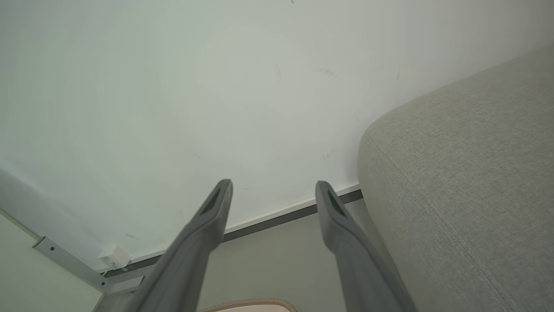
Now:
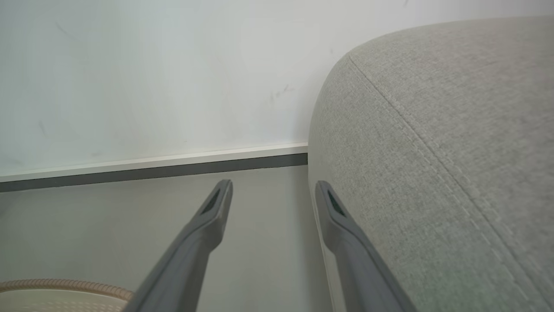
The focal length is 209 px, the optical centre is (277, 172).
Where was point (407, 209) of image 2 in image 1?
[410, 214]
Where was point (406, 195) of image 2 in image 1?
[408, 208]
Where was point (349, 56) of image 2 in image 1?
[368, 134]
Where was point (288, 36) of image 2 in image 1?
[326, 122]
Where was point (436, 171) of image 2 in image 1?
[416, 195]
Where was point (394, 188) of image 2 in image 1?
[403, 206]
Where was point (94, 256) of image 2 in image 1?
[233, 294]
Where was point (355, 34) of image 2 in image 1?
[370, 105]
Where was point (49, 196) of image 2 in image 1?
hidden
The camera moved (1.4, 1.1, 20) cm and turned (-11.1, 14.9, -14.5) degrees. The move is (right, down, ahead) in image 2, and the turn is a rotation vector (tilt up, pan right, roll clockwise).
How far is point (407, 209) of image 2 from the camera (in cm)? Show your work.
Match in image 1: (410, 214)
Lens distortion: small
Corrected for the turn = (410, 214) rotated by (11.1, -14.9, 14.5) degrees = (333, 192)
Disparity in x = 333 − 407 = -74 px
Pixels from centre = 333 − 277 = 56 px
Depth = (focal length × move right − pixels from centre × move ahead) / disparity = (209 × 1.4 − 56 × 20) / (-74) = (292.6 − 1120) / (-74) = -827.4 / (-74) = 11.2 cm
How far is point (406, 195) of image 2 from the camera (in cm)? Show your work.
Match in image 1: (408, 208)
Lens distortion: small
Corrected for the turn = (408, 208) rotated by (11.1, -14.9, 14.5) degrees = (334, 187)
Disparity in x = 334 − 406 = -72 px
Pixels from centre = 334 − 277 = 57 px
Depth = (focal length × move right − pixels from centre × move ahead) / disparity = (209 × 1.4 − 57 × 20) / (-72) = (292.6 − 1140) / (-72) = -847.4 / (-72) = 11.8 cm
